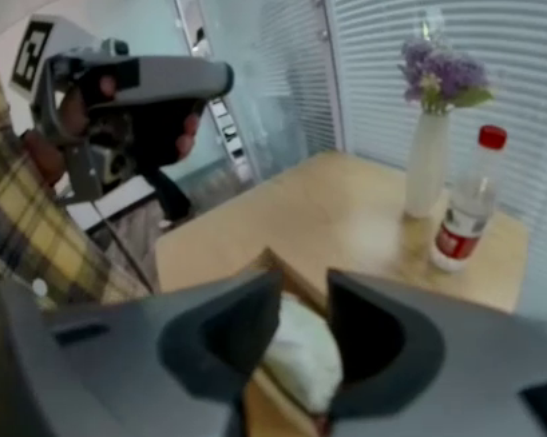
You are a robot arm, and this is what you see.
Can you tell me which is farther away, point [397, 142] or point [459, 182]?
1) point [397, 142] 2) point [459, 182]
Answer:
1)
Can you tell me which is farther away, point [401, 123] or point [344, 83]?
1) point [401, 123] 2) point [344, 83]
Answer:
2)
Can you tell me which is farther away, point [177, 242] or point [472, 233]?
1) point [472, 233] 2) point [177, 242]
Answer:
2)
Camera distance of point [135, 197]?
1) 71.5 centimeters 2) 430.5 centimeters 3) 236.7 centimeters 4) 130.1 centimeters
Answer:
3)
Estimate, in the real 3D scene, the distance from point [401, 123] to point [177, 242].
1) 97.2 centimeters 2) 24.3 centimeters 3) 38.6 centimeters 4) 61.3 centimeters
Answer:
4)
